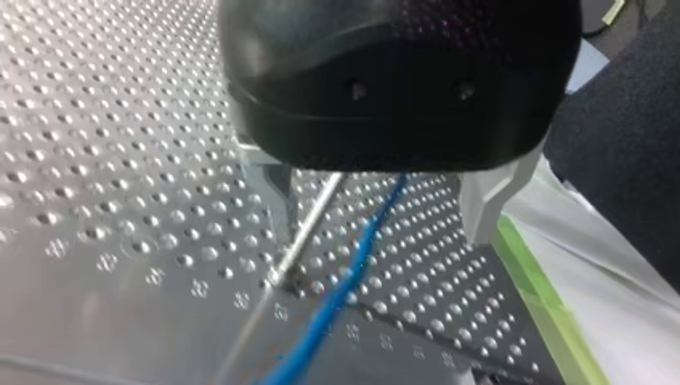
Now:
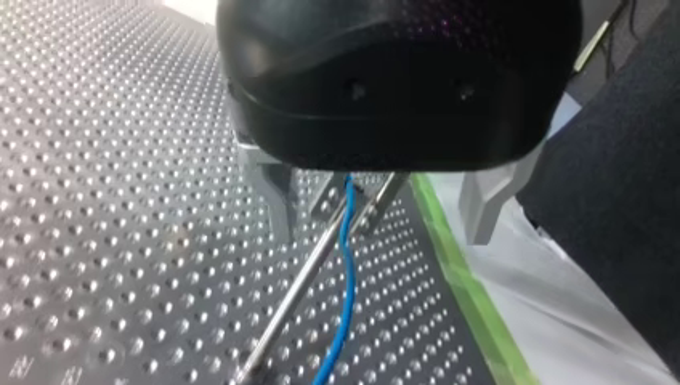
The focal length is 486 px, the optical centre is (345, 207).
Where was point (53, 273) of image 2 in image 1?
[84, 170]
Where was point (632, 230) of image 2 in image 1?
[664, 180]
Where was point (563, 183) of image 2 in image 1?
[592, 135]
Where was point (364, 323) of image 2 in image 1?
[395, 245]
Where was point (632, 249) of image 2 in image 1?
[663, 200]
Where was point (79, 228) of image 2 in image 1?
[108, 133]
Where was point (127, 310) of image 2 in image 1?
[158, 208]
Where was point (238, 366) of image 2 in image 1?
[272, 268]
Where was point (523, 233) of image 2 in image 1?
[550, 185]
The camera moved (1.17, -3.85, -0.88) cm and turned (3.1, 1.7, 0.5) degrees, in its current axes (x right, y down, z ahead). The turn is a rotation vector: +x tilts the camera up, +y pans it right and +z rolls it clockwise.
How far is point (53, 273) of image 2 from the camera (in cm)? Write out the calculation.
Same point in image 1: (84, 170)
Lens distortion: small
Without the rotation = (84, 170) rotated by (-3.1, -1.7, -0.5) degrees = (66, 198)
Disparity in y = 198 − 273 = -75 px
Pixels from centre = 198 − 207 = -9 px
Depth = (focal length × move down − pixels from centre × move ahead) ÷ disparity = (486 × (-3.85) − (-9) × (-0.88)) ÷ (-75) = (-1871.1 − 7.92) ÷ (-75) = -1879.02 ÷ (-75) = 25.1 cm
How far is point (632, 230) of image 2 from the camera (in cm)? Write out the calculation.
Same point in image 1: (664, 180)
Lens distortion: small
Without the rotation = (664, 180) rotated by (-3.1, -1.7, -0.5) degrees = (643, 204)
Disparity in y = 204 − 230 = -26 px
Pixels from centre = 204 − 207 = -3 px
Depth = (focal length × move down − pixels from centre × move ahead) ÷ disparity = (486 × (-3.85) − (-3) × (-0.88)) ÷ (-26) = (-1871.1 − 2.64) ÷ (-26) = -1873.74 ÷ (-26) = 72.1 cm
